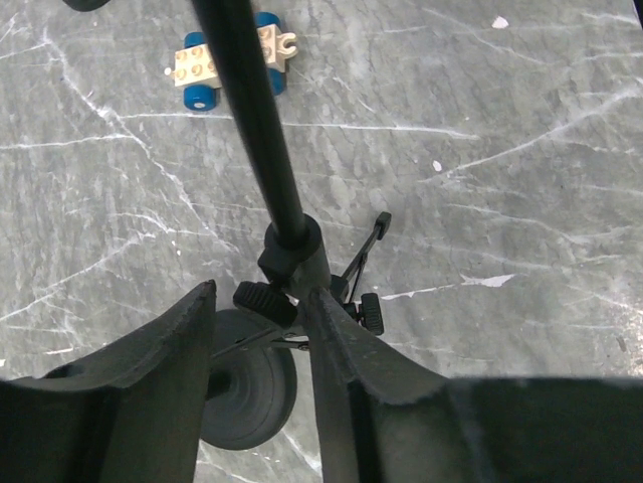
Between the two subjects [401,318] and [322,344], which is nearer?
[322,344]

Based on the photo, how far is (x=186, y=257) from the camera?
377mm

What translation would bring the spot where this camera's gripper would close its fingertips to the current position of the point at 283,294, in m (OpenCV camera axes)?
(0.007, 0.000, 0.001)

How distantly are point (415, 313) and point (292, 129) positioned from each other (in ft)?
0.569

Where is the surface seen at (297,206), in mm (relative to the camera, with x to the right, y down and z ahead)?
(-7, -10, 124)

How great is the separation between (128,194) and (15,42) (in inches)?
10.65

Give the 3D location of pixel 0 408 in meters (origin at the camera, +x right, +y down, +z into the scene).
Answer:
(-0.029, 0.015, 0.036)

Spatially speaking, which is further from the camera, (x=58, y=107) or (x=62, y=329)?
(x=58, y=107)

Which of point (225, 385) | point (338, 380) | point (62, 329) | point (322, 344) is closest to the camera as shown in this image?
point (338, 380)

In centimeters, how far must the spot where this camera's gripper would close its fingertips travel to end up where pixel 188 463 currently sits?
5.8

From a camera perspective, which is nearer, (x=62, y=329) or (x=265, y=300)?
(x=265, y=300)

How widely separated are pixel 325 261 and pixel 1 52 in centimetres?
56.3

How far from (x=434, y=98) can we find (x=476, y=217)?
9.2cm

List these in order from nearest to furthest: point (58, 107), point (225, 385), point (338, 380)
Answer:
point (338, 380) < point (225, 385) < point (58, 107)

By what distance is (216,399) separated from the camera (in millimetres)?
335

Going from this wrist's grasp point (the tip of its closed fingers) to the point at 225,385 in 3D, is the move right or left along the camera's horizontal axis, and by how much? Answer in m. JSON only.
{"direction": "left", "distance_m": 0.054}

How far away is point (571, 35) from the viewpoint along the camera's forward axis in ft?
0.980

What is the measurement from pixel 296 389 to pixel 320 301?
0.753 feet

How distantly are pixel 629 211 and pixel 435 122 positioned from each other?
131 millimetres

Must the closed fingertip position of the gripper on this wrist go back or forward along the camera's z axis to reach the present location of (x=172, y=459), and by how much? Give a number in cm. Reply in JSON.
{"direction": "back", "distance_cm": 6.2}

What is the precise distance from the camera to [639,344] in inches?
10.73

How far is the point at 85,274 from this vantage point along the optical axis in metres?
0.413

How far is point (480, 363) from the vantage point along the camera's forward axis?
11.71 inches

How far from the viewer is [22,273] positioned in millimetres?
442

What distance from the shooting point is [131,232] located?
1.308 ft

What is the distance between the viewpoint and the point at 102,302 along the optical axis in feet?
1.321

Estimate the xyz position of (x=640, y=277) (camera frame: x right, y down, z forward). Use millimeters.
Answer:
(189, 21, 276)
